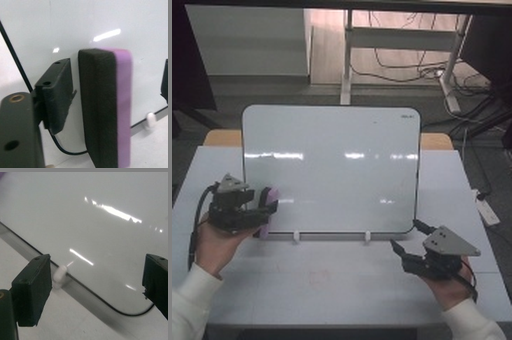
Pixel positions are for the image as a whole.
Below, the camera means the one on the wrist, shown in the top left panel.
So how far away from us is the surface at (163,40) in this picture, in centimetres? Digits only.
16.5
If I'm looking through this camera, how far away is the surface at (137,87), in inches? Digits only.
6.8
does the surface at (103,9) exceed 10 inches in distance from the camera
No.
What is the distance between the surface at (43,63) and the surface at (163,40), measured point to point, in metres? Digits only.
0.134
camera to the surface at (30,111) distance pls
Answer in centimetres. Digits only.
7.3
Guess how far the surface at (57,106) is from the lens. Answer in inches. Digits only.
3.3
